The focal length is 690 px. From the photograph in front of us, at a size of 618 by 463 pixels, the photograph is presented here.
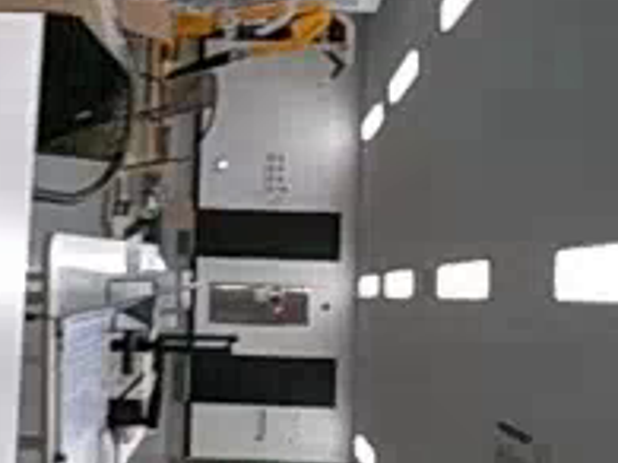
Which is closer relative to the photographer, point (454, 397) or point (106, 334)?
point (106, 334)

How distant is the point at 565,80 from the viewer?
13.189 feet

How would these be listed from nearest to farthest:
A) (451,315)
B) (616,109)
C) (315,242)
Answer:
(616,109), (451,315), (315,242)

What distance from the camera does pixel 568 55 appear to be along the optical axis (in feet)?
13.05

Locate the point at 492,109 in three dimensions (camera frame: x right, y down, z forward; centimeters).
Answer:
(131.2, -87.9, 516.0)

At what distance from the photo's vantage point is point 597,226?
3.57 metres

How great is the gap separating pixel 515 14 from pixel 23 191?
4721 mm

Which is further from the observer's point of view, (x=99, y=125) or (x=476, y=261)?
(x=476, y=261)

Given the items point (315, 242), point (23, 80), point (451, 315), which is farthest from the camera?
point (315, 242)

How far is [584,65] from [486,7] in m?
1.82

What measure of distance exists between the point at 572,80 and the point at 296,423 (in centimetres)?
726.9

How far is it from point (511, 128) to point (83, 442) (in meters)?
4.05

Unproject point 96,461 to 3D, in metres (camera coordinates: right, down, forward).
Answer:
(-0.461, 0.500, 1.429)

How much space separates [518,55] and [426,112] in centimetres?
229.3

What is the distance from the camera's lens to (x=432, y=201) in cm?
671.9

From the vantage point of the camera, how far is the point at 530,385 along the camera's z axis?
422.0cm

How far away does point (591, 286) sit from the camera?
3.51 m

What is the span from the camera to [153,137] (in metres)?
4.87

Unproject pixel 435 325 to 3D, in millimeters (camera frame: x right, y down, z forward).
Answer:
(1137, 859, 6367)

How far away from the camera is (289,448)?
9.98m

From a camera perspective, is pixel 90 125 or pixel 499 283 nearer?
pixel 90 125

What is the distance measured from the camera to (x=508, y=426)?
450.6cm

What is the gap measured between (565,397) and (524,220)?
3.920ft
